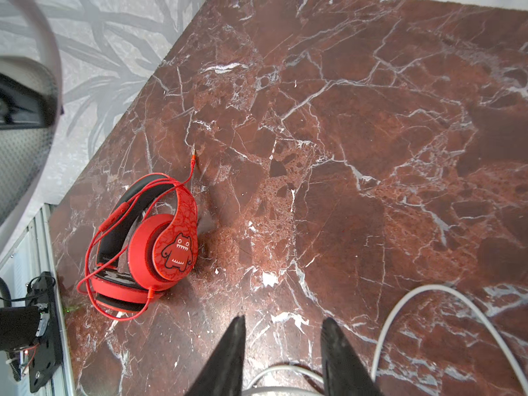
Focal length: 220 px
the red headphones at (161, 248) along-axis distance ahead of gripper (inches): 5.5
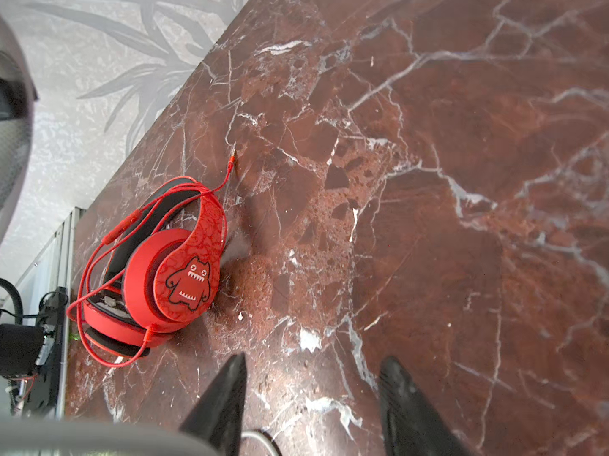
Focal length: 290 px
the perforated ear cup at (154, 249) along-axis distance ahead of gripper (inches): 5.5
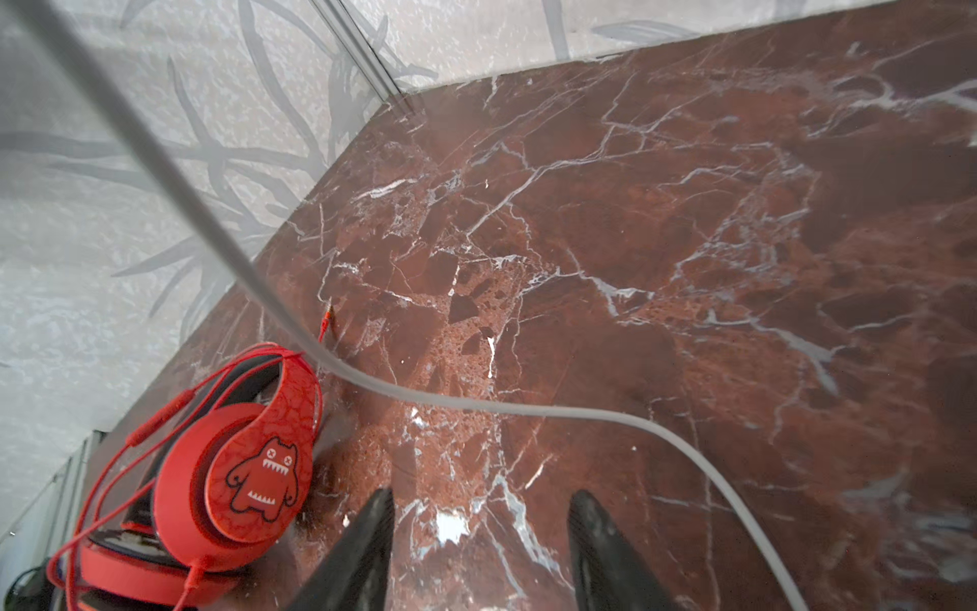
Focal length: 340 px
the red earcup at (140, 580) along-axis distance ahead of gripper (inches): 1.6
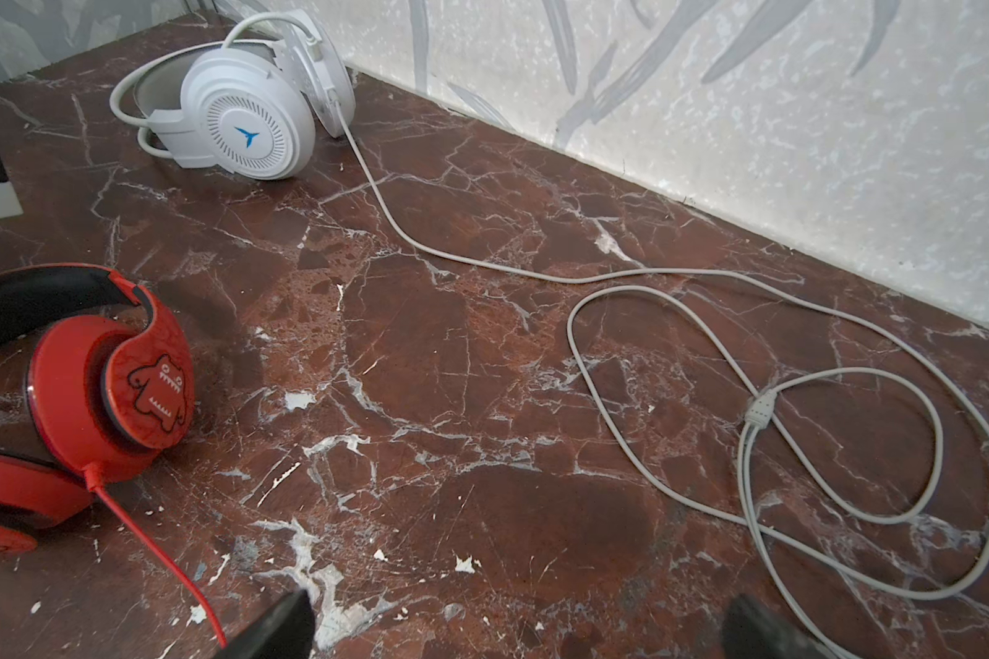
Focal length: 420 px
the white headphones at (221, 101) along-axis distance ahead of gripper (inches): 13.2
